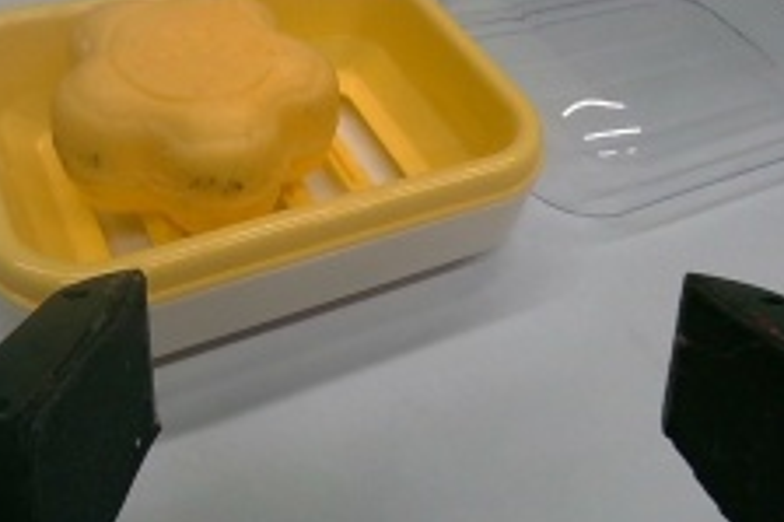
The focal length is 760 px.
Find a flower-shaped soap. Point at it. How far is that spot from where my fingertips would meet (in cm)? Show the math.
Where the fingertips would meet: at (401, 327), depth: about 11.4 cm
Flower-shaped soap: at (197, 96), depth: about 15.8 cm
Forward = object depth - fingertip depth = 15.8 - 11.4 = 4.4 cm
Right of the fingertips: about -3.8 cm
Down from the fingertips: about -4.5 cm
Distance = sqrt(forward^2 + right^2 + down^2) = sqrt(4.4^2 + (-3.8)^2 + (-4.5)^2) = 7.4 cm
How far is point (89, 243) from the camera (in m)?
0.18
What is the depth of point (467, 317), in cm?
18.9
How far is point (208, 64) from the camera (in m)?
0.16
